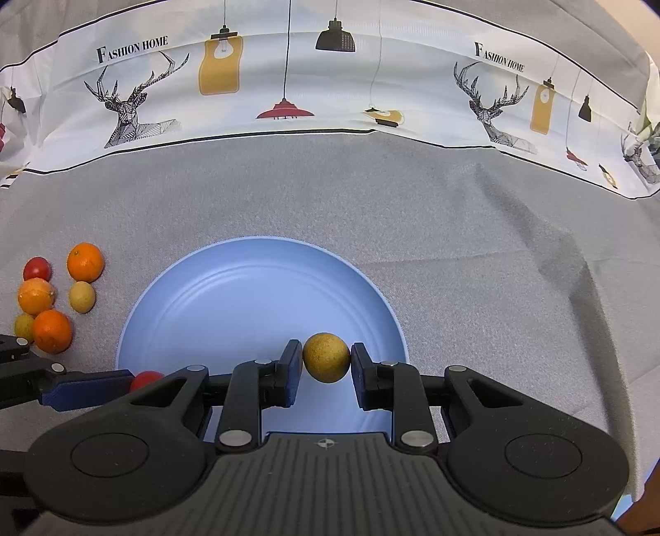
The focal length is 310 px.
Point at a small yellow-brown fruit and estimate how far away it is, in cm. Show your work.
Position in the image: (326, 357)
Opposite edges: (326, 332), (326, 383)
Size in pixels = 383 - 332 = 51 px
Actual size: about 2.3 cm
Depth = focal length * actual size / size in pixels = 310 * 2.3 / 51 = 14.0 cm
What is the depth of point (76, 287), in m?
0.20
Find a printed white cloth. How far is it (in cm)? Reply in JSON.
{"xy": [289, 83], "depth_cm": 39.7}
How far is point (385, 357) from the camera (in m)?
0.21
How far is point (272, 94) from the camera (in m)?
0.40
